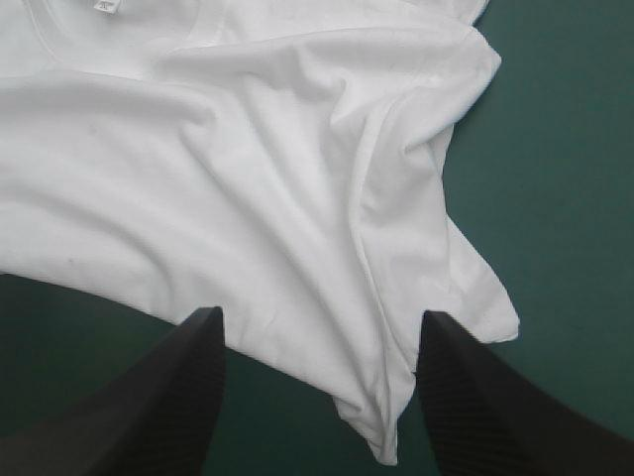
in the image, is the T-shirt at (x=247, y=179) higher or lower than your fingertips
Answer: higher
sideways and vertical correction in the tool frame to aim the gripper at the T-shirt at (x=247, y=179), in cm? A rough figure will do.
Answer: 5 cm left / 2 cm down
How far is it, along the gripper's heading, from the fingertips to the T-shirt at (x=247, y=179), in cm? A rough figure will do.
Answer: approximately 21 cm
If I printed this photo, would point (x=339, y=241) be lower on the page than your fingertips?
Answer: no
